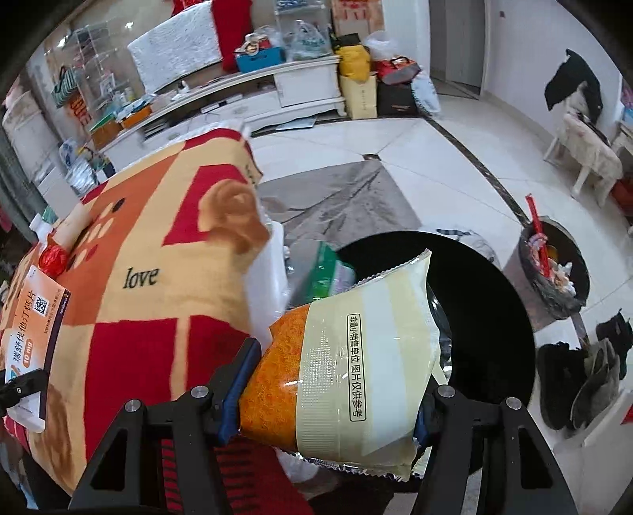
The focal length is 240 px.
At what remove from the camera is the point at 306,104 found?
134.3 cm

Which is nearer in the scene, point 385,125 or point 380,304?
point 380,304

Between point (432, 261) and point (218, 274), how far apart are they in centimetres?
19.0

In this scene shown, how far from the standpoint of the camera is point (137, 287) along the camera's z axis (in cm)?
19.0

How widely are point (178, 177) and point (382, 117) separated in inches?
64.43

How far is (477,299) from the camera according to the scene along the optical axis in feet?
0.649

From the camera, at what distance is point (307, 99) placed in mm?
1322

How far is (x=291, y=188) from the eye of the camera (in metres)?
1.028

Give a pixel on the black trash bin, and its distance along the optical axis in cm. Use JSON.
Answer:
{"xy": [475, 301], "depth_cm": 20.1}

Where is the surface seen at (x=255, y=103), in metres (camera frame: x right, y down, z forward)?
(-0.424, -1.197, 1.283)

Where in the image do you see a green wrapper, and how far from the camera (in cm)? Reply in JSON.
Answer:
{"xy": [325, 272], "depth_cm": 17.1}

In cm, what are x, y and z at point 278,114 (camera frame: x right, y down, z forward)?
(-27.6, -113.5, 136.9)

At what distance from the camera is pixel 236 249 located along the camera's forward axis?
21.6 centimetres

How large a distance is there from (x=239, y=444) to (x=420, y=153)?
1.389m

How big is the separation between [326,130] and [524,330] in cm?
157.7

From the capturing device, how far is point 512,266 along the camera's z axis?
0.453 metres

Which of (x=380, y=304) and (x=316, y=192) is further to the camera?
(x=316, y=192)

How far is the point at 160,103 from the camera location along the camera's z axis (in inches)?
42.54

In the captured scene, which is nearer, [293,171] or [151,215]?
[151,215]
